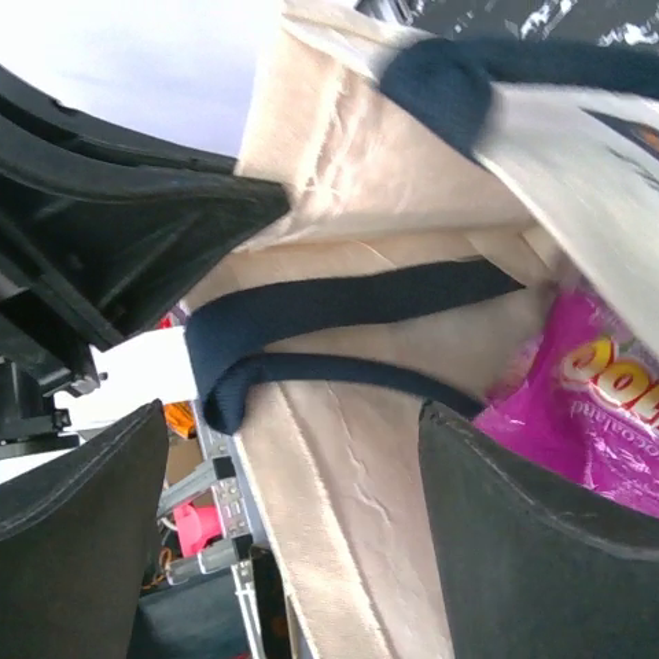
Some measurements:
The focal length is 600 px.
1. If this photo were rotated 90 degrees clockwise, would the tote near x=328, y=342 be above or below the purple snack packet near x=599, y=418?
above
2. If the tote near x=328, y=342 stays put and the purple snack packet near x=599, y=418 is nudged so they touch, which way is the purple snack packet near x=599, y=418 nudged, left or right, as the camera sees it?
left
